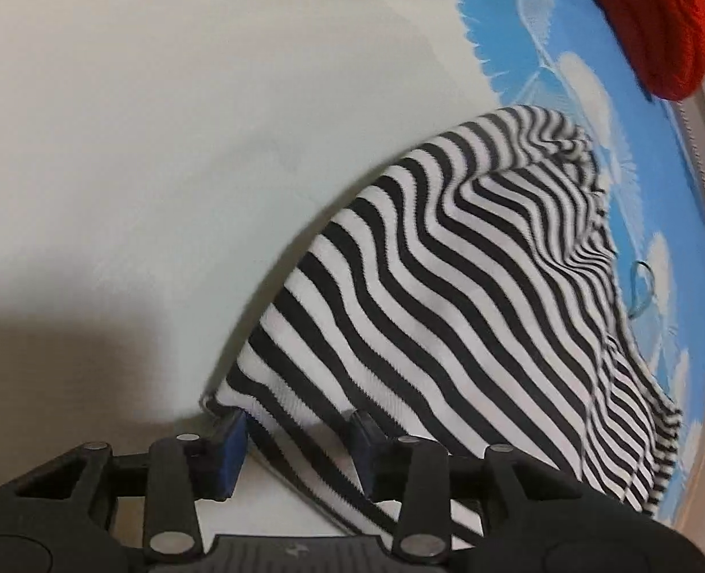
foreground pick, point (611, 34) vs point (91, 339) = point (91, 339)
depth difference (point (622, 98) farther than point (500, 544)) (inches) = 18.2
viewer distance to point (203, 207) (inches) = 6.2
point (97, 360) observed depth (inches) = 5.2
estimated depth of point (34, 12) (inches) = 4.5
